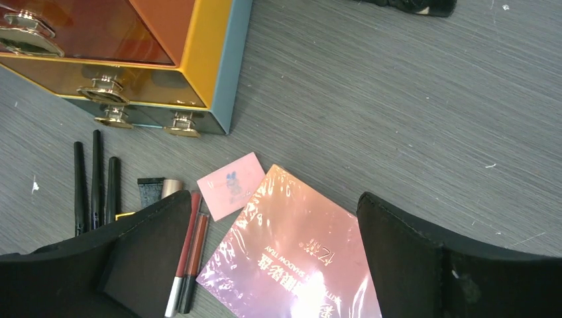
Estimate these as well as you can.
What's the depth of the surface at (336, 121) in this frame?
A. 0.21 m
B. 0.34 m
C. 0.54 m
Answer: B
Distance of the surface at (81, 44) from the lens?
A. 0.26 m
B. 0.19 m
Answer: B
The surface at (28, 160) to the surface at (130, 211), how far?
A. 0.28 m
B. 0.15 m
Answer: B
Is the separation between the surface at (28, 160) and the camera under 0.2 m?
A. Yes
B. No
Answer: B
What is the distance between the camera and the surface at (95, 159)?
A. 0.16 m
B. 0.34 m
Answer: B
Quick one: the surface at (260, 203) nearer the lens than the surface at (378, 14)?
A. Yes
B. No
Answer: A
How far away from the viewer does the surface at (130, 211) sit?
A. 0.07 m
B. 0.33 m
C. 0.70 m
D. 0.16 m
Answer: B
